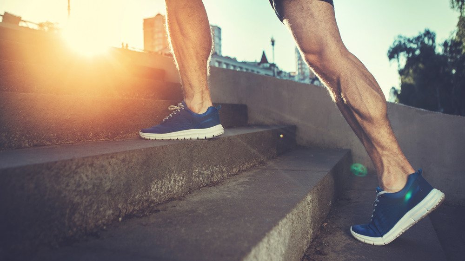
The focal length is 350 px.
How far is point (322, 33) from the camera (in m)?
1.079
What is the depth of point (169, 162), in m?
1.009
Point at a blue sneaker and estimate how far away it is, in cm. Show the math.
Pixel: (398, 211)
Opposite edges: (357, 239), (432, 187)
Apparent size = sqrt((432 - 357)^2 + (239 - 187)^2) = 91 px
Actual size ≈ 27.0 cm
Depth = focal length * actual size / apparent size = 350 * 27.0 / 91 = 103.8 cm
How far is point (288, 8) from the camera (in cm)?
112.0
